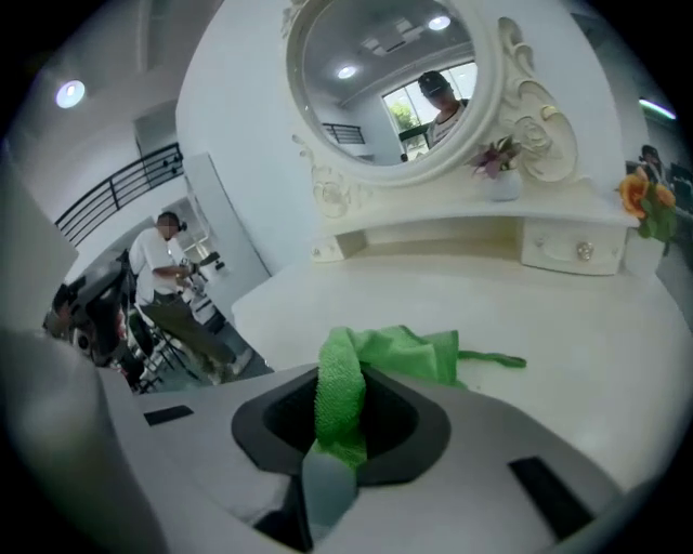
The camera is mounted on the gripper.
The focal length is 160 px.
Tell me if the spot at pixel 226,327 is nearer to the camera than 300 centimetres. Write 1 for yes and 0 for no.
1
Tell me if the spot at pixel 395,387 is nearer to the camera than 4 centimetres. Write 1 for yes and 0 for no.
0
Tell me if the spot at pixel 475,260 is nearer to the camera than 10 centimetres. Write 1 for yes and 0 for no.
0
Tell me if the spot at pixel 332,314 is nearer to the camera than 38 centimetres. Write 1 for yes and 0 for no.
1
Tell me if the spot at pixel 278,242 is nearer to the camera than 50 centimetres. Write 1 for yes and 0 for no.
0
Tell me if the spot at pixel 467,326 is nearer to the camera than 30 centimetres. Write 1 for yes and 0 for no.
1
